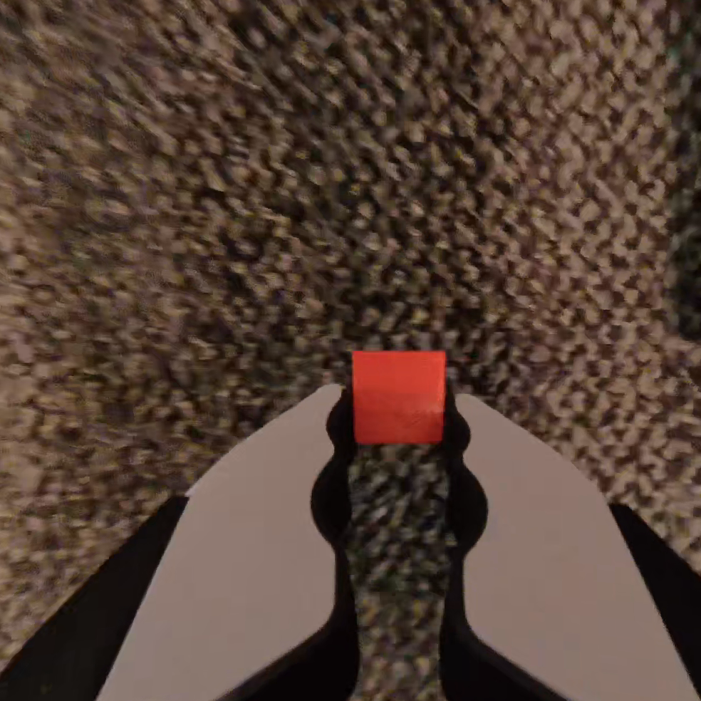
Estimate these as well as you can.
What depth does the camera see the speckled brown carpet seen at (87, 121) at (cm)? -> 20.1 centimeters.
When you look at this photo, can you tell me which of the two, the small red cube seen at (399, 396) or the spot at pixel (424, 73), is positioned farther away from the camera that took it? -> The spot at pixel (424, 73).
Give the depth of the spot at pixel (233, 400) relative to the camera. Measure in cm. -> 18.9 centimeters.
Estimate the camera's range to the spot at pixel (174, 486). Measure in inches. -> 7.5 inches.
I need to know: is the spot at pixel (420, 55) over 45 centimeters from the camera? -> Nope.
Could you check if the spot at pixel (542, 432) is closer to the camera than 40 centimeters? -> Yep.
